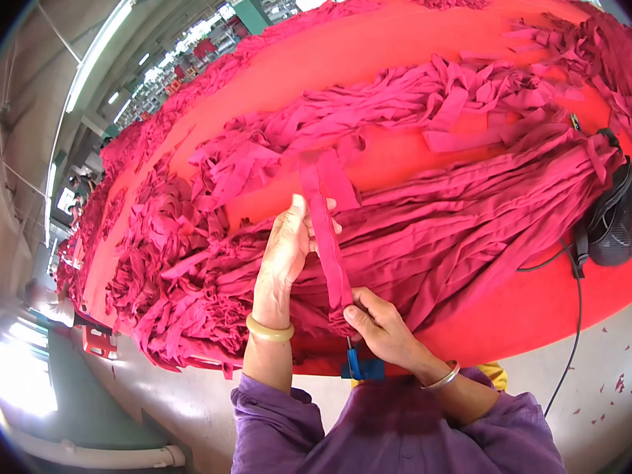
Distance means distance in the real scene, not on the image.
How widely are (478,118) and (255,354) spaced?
61.0 cm

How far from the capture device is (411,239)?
0.340m

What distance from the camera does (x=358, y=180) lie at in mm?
484

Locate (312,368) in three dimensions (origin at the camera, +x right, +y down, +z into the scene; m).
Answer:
(-0.007, 0.221, 0.367)

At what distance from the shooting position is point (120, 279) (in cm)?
71.7

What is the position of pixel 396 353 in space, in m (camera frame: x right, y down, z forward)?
(0.090, 0.133, 0.243)

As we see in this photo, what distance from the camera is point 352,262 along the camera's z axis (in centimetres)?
36.0

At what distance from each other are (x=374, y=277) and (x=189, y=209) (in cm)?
60.3

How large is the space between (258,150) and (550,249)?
0.677m

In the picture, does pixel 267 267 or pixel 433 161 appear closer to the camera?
pixel 267 267

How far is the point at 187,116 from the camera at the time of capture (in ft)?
4.511

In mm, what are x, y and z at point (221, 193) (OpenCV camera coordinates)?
(-253, -116, 610)

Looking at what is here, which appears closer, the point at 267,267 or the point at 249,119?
the point at 267,267

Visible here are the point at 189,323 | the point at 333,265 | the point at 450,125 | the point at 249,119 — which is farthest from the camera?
the point at 249,119

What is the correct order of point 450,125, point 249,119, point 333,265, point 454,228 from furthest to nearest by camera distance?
point 249,119 → point 450,125 → point 454,228 → point 333,265

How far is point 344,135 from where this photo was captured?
1.755 feet

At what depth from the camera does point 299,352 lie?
378 millimetres

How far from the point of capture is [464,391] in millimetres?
221

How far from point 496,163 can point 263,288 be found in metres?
0.405

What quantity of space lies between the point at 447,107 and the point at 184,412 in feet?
7.572

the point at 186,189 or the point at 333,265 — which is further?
the point at 186,189

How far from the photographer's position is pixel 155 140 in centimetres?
150.0

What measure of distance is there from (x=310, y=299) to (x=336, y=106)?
0.431 m
